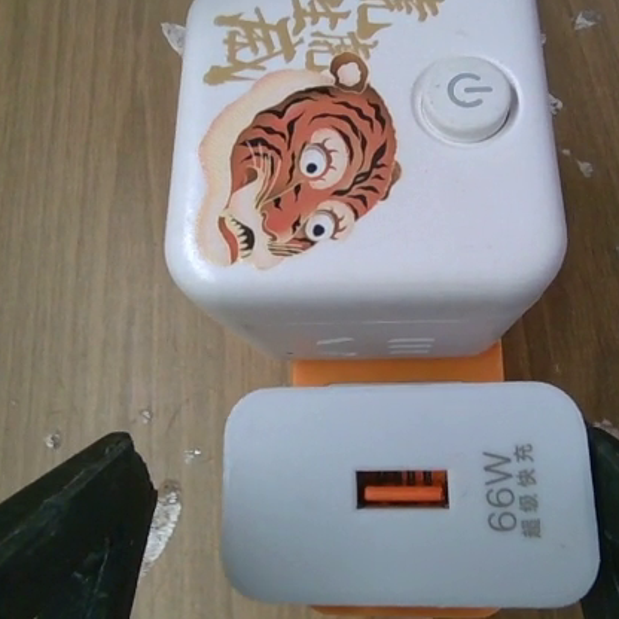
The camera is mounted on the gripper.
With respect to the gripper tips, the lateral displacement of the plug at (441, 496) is 0.01 meters right.
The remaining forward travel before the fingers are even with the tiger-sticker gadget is 0.01 meters.
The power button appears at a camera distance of 0.08 meters.
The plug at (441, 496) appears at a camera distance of 0.08 meters.
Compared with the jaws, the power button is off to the right.
